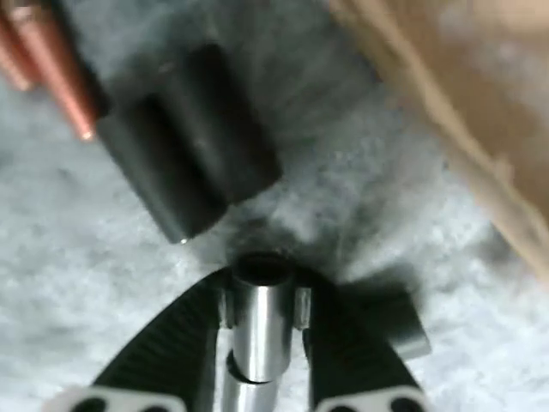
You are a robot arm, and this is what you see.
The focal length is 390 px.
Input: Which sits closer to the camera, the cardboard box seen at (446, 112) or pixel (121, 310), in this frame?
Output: The cardboard box seen at (446, 112)
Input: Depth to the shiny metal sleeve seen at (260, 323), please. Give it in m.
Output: Approx. 0.094 m
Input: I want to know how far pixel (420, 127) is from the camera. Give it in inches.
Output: Approx. 3.1 in
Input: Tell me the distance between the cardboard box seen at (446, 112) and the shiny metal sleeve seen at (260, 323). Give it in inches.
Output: Approx. 2.5 in
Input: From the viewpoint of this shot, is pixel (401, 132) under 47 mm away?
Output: No
